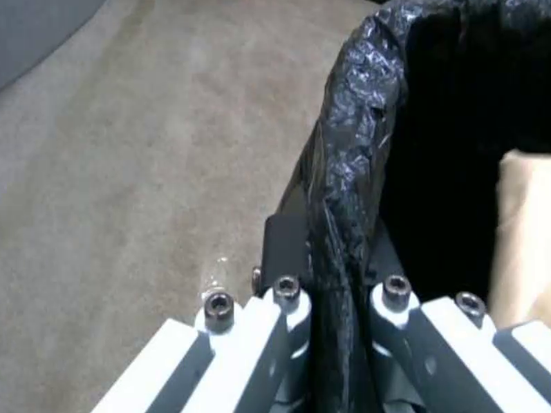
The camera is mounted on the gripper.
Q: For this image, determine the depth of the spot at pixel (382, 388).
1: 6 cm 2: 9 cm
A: 2
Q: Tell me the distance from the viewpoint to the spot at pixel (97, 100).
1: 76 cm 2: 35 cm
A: 1
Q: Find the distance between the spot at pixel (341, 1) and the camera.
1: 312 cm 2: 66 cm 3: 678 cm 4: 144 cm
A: 4
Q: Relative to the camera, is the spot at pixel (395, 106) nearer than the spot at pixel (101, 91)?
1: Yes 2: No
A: 1
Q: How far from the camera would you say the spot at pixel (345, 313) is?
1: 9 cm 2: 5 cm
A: 1
